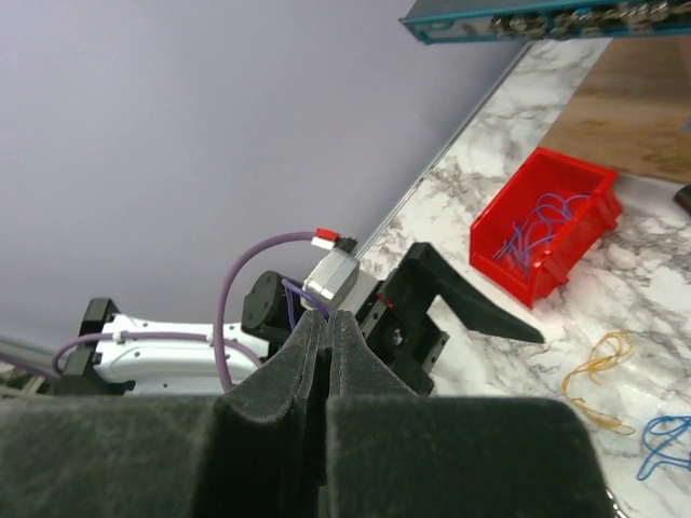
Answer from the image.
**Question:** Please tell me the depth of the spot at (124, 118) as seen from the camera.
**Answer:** 605 mm

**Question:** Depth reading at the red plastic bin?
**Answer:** 588 mm

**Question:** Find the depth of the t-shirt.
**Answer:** I can't see the t-shirt here.

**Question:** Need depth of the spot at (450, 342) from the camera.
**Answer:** 613 mm

